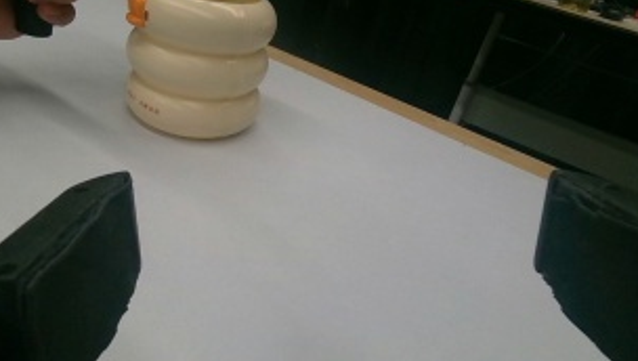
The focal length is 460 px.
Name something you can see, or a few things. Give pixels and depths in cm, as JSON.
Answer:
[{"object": "pot", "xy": [198, 68], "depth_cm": 29.4}]

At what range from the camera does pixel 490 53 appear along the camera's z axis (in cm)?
160.7

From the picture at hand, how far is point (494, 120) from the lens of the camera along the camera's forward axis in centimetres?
169.7

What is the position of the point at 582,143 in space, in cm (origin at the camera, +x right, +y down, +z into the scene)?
(90.2, -12.7, 160.5)

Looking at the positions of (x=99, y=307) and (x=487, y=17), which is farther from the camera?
(x=487, y=17)

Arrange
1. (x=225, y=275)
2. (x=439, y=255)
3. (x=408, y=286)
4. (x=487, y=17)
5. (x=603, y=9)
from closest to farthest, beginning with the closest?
(x=225, y=275)
(x=408, y=286)
(x=439, y=255)
(x=603, y=9)
(x=487, y=17)

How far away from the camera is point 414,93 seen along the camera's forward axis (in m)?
1.762

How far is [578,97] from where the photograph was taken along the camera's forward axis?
1.557 meters

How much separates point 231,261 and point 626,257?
0.623ft

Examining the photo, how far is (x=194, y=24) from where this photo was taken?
276mm

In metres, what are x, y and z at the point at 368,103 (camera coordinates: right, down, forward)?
(0.051, -0.081, 0.479)

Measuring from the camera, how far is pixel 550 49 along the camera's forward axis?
5.028 feet

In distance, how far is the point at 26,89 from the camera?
0.329 metres

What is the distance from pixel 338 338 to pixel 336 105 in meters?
0.280

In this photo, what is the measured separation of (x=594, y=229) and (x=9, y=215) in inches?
9.79

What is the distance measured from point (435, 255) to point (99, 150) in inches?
8.80

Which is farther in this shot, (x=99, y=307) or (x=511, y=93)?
(x=511, y=93)

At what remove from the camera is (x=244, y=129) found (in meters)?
0.348
